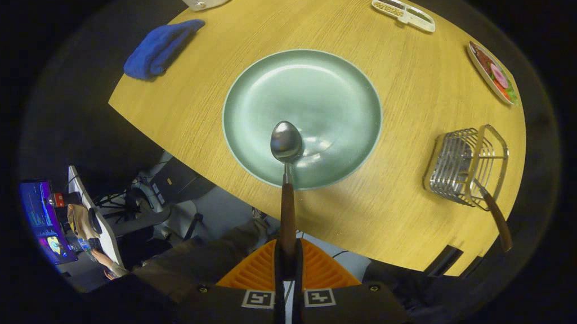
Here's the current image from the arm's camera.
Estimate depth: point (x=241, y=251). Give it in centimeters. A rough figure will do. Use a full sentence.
Point (x=241, y=251) sits 58 centimeters from the camera.

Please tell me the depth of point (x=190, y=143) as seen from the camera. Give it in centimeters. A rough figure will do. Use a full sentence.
Point (x=190, y=143) lies at roughly 28 centimeters from the camera.

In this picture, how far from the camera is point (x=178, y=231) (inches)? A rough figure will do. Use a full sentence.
The z-distance from the camera to point (x=178, y=231) is 49 inches.

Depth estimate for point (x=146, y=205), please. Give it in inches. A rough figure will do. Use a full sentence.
In this image, the depth of point (x=146, y=205) is roughly 45 inches.

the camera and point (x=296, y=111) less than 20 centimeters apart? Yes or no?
No

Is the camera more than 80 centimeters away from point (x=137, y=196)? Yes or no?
Yes

